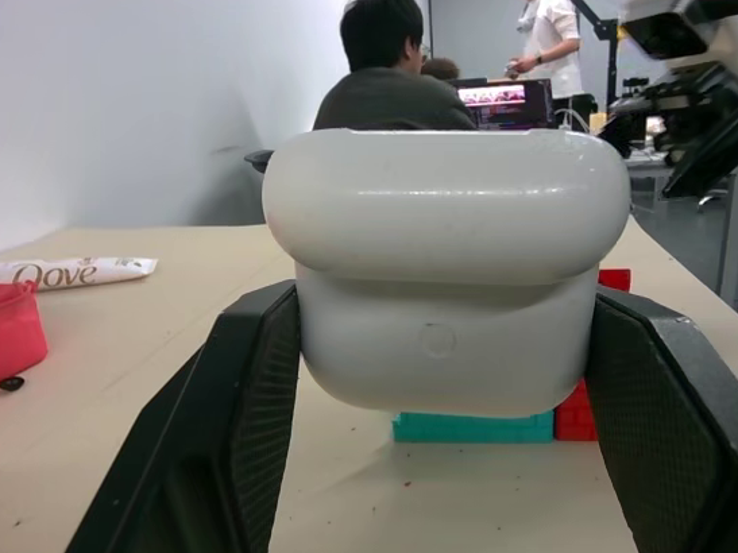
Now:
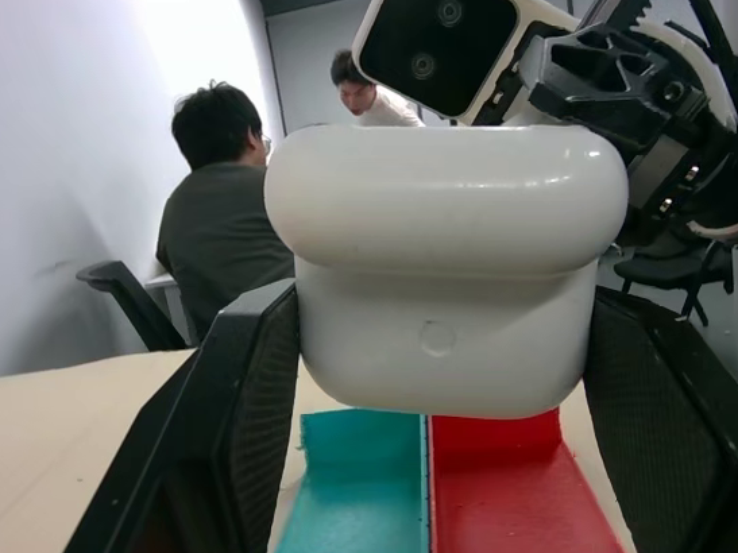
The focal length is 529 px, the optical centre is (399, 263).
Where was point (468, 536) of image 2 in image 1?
hidden
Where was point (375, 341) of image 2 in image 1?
moved
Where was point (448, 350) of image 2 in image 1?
moved
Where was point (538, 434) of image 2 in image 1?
hidden
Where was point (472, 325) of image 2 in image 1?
moved
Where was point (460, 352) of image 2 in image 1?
moved
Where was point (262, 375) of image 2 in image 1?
on the gripper
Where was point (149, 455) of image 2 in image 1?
on the gripper
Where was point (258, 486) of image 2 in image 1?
on the gripper
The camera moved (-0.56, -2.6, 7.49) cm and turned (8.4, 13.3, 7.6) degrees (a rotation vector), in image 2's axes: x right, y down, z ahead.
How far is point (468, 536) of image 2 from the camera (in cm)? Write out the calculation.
Match in image 1: hidden, so can't triangulate
Depth ≈ 27.7 cm
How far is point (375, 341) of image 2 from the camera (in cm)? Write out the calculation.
Match in image 1: it moved, so can't triangulate
Depth ≈ 9.1 cm
